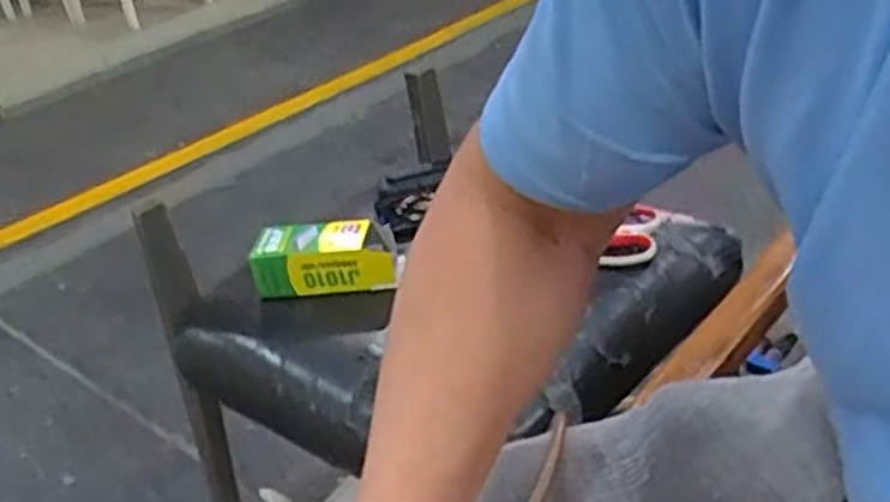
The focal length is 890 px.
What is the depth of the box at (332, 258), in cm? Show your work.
Edge pixels: (249, 264), (392, 251)
Real size ≈ 15.0 cm
Size in the image = √((392 - 249)² + (264 - 251)²) = 144 px
Depth = focal length × real size / size in the image = 890 × 15.0 / 144 = 92.7 cm
